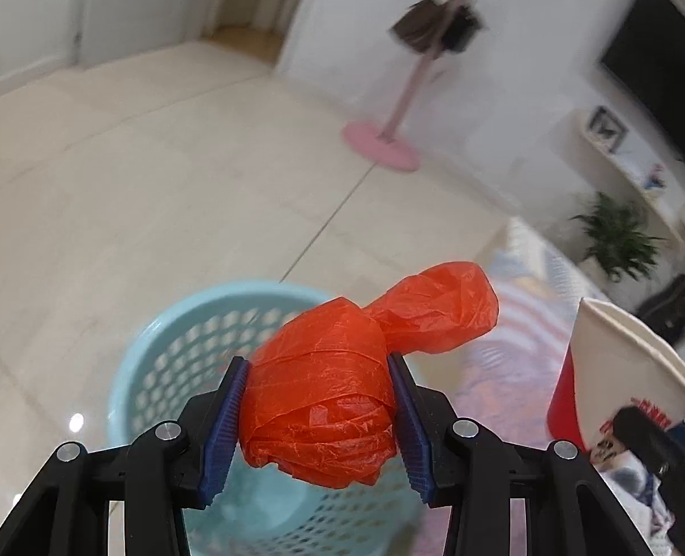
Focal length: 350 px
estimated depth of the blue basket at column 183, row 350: 12.5 inches
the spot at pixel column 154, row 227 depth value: 28.5 inches
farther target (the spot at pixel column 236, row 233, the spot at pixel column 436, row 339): The spot at pixel column 236, row 233
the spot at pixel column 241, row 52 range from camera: 69.5 inches
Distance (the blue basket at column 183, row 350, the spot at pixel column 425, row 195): 47.5 inches
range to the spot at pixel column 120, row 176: 30.6 inches
